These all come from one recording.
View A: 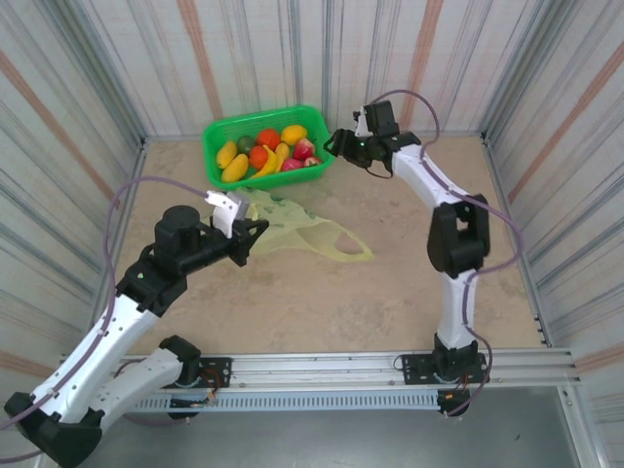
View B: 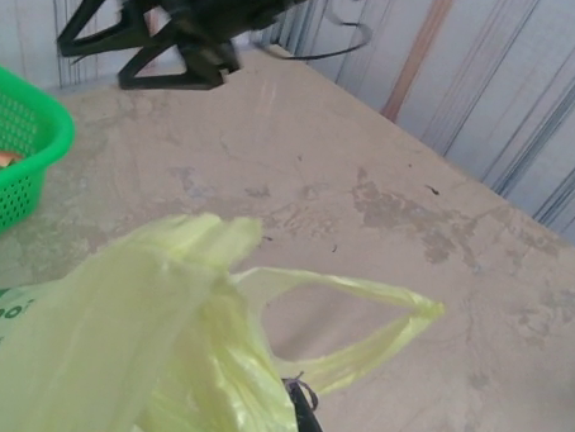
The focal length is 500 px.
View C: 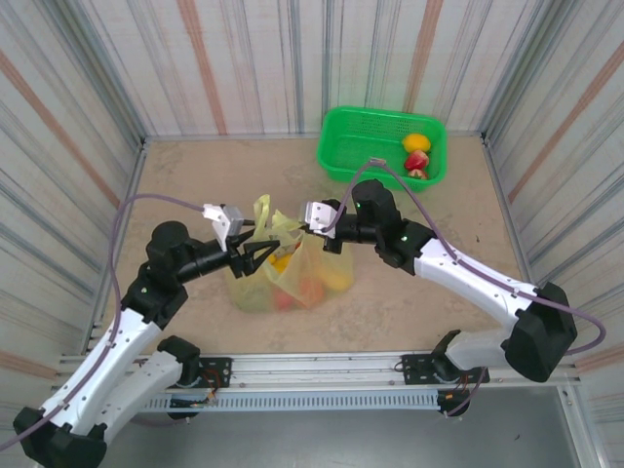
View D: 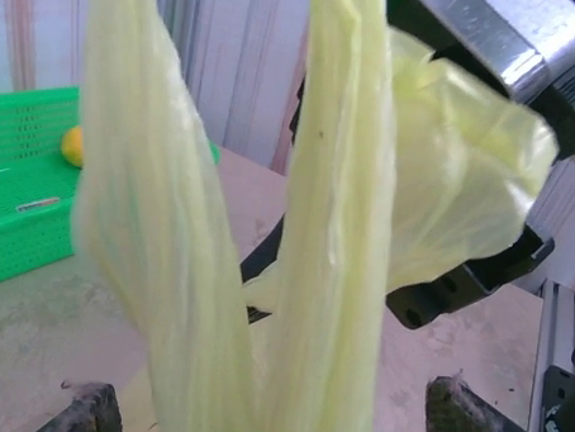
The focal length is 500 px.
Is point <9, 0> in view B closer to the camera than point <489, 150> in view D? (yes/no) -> No
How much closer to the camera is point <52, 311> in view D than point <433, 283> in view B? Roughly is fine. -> 90 millimeters
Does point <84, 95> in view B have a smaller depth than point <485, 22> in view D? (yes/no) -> No
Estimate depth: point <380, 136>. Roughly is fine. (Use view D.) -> 78 millimeters
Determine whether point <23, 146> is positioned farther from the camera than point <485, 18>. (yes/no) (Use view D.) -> Yes
